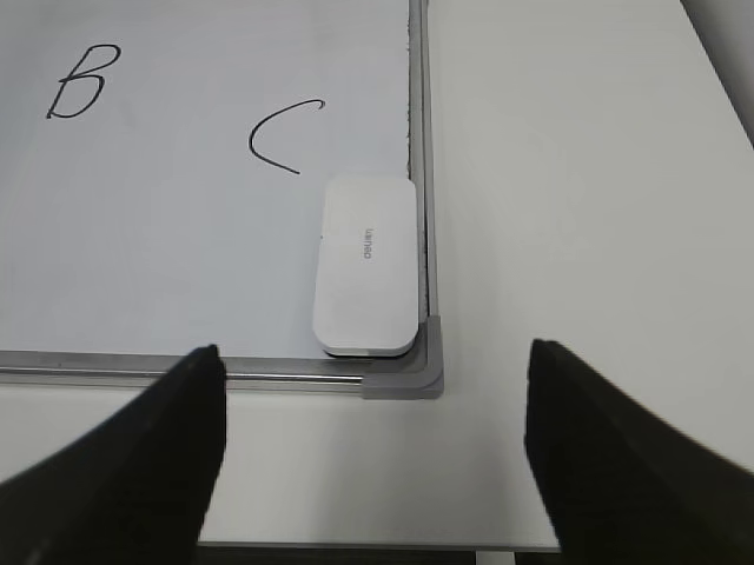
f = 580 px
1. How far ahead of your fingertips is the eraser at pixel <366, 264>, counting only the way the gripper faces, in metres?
0.221
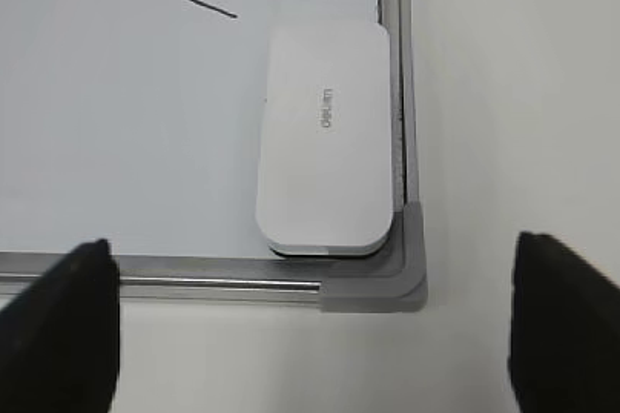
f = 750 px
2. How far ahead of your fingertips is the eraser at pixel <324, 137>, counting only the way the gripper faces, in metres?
0.219
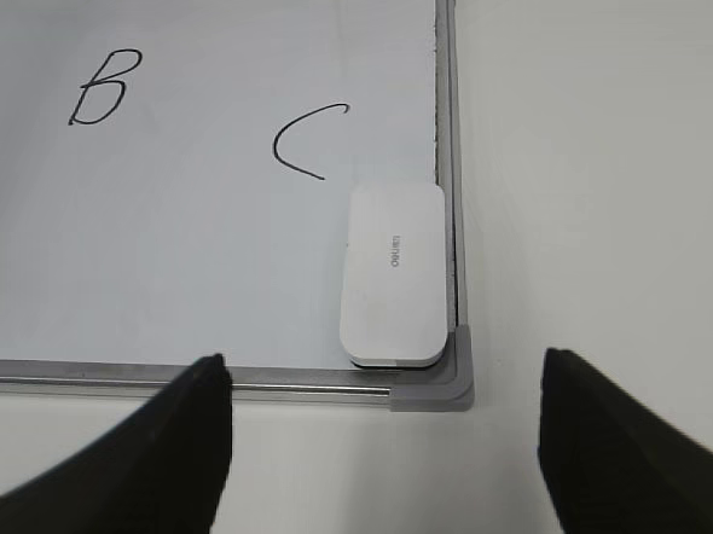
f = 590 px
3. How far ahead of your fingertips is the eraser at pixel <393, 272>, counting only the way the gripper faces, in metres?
0.220
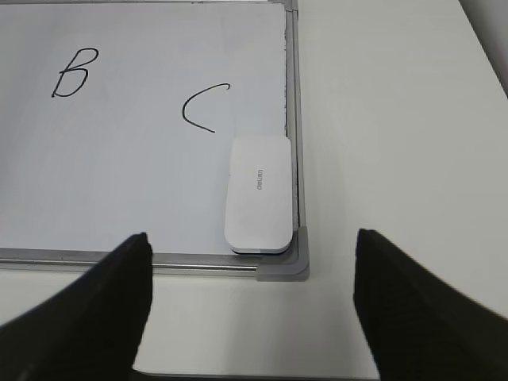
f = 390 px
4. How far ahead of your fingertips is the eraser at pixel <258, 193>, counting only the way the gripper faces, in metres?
0.226
